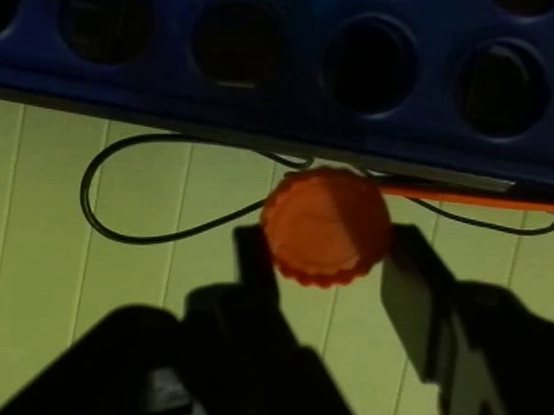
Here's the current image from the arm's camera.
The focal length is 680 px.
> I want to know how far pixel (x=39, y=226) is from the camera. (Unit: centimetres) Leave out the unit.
65.7
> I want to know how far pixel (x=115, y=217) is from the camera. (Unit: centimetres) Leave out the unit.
65.8
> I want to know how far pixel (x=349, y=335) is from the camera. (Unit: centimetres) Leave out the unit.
68.9
